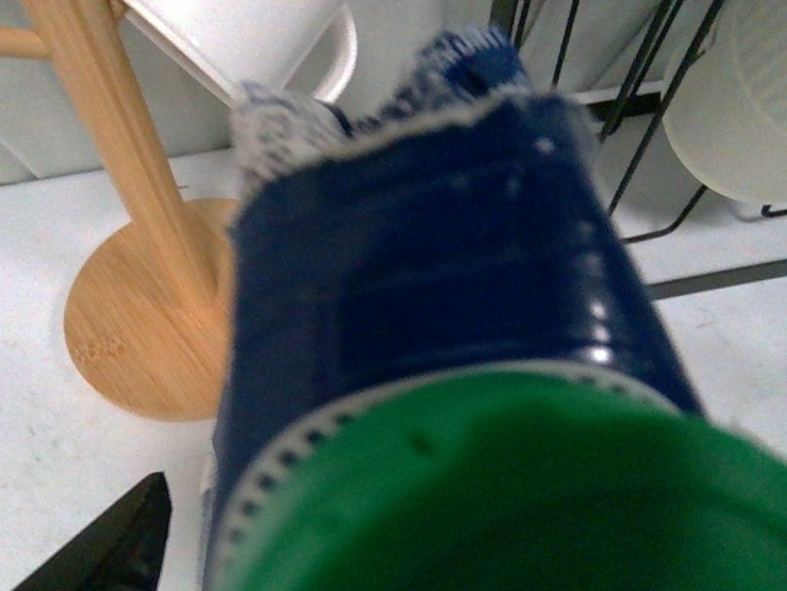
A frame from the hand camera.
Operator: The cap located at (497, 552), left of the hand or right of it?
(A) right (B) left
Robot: (A) right
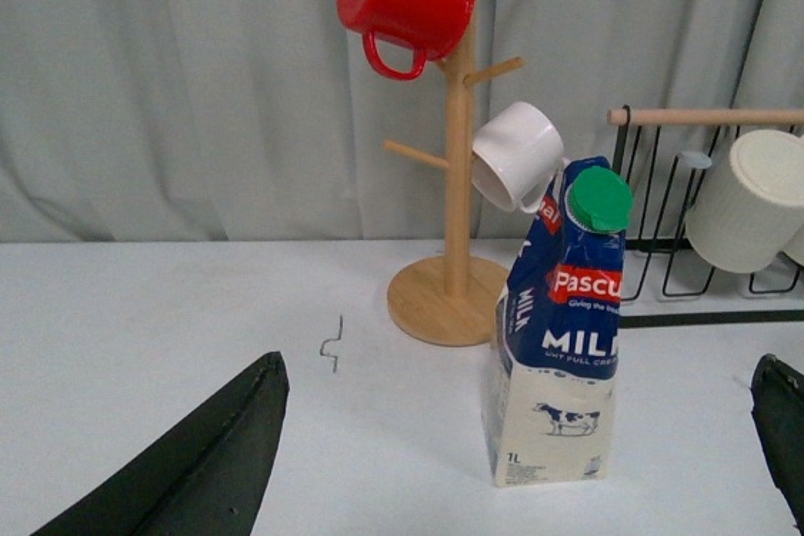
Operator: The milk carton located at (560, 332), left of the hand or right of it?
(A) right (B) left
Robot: (A) right
